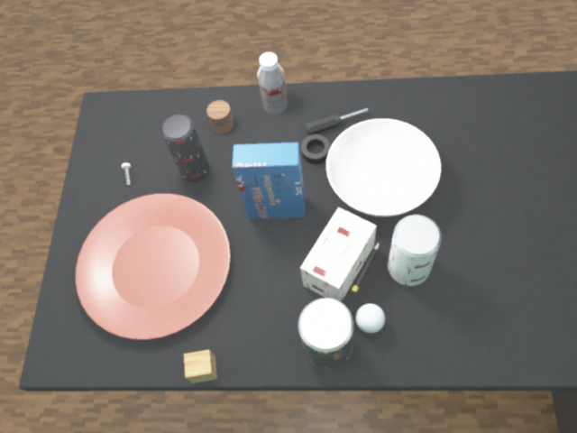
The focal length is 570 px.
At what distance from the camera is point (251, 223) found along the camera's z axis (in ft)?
3.17

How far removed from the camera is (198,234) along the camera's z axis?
0.96 m

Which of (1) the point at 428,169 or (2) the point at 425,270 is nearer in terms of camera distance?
(2) the point at 425,270

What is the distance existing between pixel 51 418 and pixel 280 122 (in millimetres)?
1299

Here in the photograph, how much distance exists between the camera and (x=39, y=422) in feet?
5.82

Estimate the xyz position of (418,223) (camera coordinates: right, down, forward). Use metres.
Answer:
(0.185, 0.010, 0.808)

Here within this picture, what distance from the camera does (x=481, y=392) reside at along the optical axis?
5.596 feet

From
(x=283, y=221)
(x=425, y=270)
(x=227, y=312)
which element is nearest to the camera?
(x=425, y=270)

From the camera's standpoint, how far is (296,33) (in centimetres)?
242.2

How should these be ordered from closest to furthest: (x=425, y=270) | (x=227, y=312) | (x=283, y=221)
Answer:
(x=425, y=270) < (x=227, y=312) < (x=283, y=221)

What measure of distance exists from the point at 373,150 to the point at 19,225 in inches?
62.90

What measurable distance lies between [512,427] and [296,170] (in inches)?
48.98

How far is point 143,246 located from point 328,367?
0.37 m

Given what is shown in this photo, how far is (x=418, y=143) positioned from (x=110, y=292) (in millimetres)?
567

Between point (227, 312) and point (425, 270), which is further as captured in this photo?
point (227, 312)

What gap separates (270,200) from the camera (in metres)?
0.91

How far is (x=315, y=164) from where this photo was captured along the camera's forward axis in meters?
1.01

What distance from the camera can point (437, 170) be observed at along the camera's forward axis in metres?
0.92

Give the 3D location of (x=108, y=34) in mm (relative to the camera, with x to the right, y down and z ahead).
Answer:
(-792, -800, 2512)

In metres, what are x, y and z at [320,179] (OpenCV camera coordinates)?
(0.056, -0.065, 0.996)

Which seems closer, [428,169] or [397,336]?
[397,336]

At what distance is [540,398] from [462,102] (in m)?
1.07

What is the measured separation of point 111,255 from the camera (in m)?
0.95
